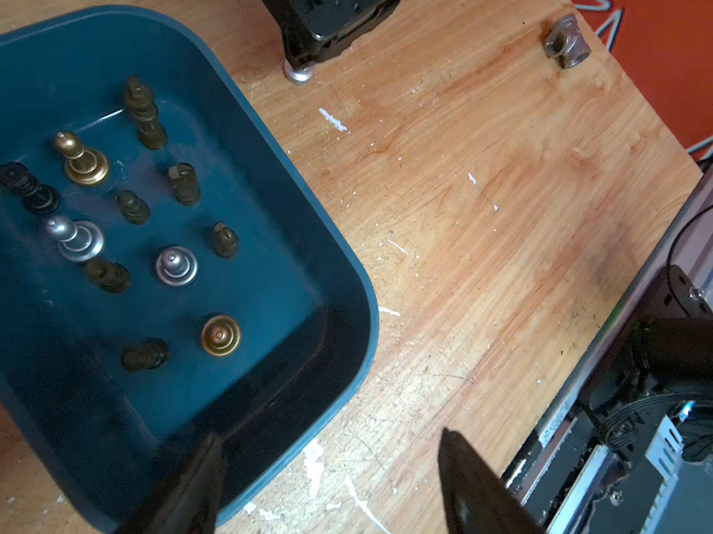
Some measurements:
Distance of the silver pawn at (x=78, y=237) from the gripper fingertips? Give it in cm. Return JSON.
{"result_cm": 19.1}
